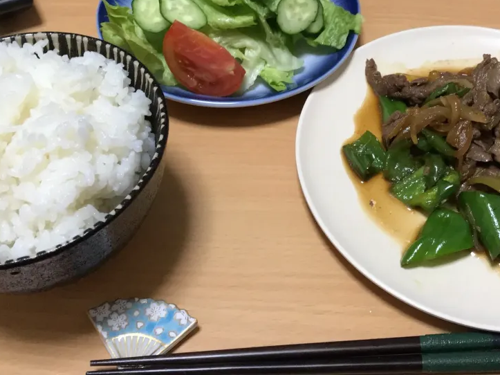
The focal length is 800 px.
The black chopstick at pixel (371, 347) sits 34cm from the camera.
From the viewpoint of this photo, the green bell pepper piece at pixel (439, 238) is 38cm away.
Measured in 3D, the distance from the tomato wedge at pixel (201, 62) to the black chopstick at pixel (371, 347) is 17cm.
The green bell pepper piece at pixel (439, 238) and the blue fan-shaped chopstick rest at pixel (141, 326) are 14cm apart.
The camera sees the blue fan-shaped chopstick rest at pixel (141, 326) at a depth of 35cm.
Out of the spot at (492, 10) and the blue salad plate at pixel (260, 88), closest to the camera is the blue salad plate at pixel (260, 88).
The distance between the camera and the spot at (79, 243) comes out to 31cm.
distance from the blue salad plate at pixel (260, 88) to the spot at (16, 174) is roughly 16cm
